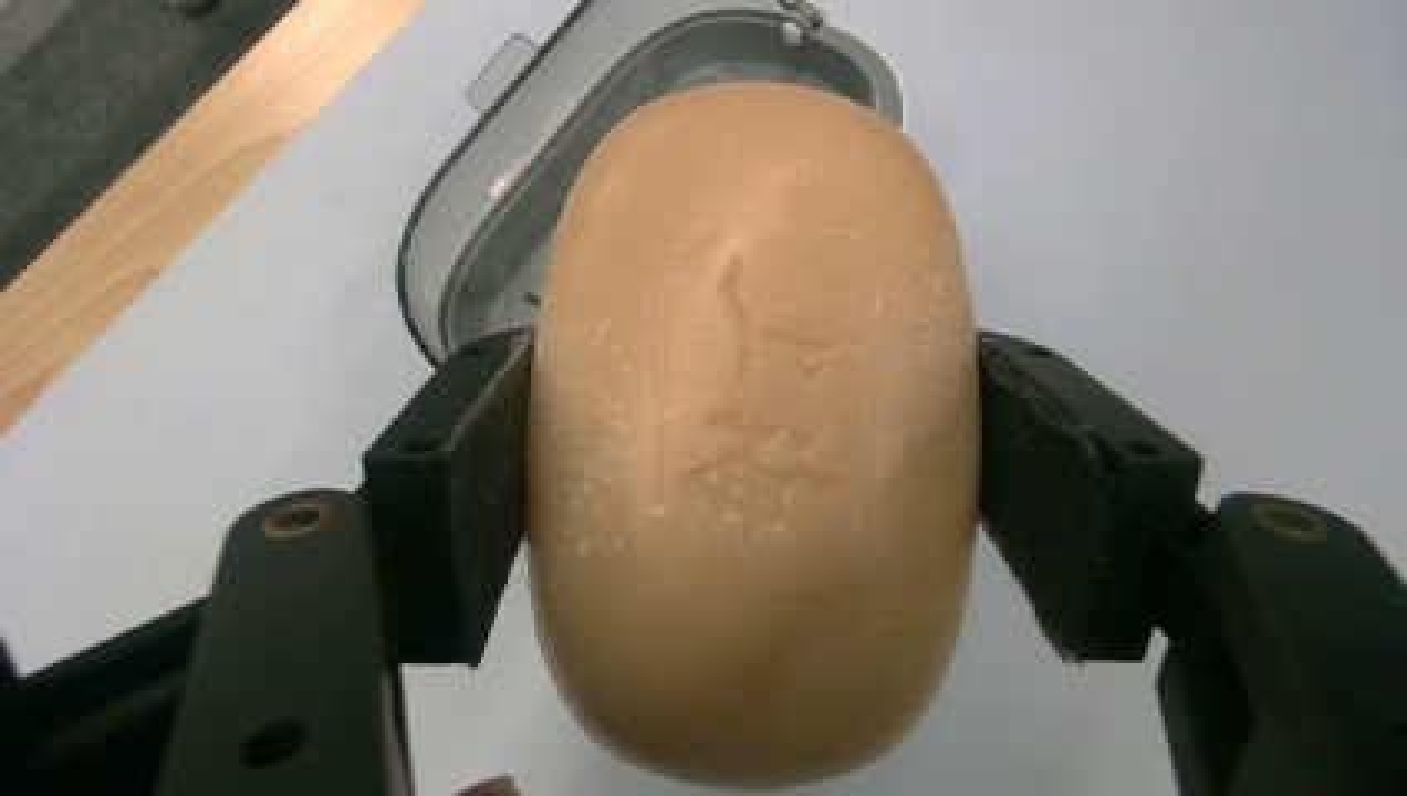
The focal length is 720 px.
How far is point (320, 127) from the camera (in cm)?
24.0
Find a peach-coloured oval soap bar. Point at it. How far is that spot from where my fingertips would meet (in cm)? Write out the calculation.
Where the fingertips would meet: at (735, 367), depth ≈ 10.8 cm
Peach-coloured oval soap bar: at (754, 406), depth ≈ 7.7 cm
Forward = object depth − fingertip depth = 7.7 − 10.8 = -3.1 cm
Right of the fingertips ≈ 0.1 cm
Down from the fingertips ≈ 0.5 cm
Distance = √(forward² + right² + down²) = √((-3.1)² + 0.1² + 0.5²) = 3.1 cm
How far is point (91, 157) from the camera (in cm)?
100.2
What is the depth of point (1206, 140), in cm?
20.9
